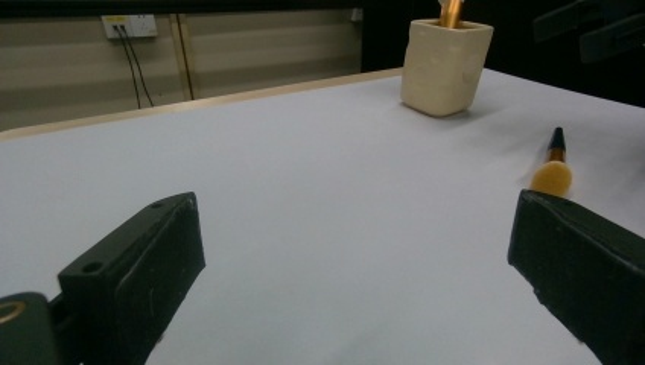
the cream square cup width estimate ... 94 mm
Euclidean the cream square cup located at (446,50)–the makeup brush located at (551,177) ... 187 mm
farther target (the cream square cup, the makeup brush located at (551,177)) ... the cream square cup
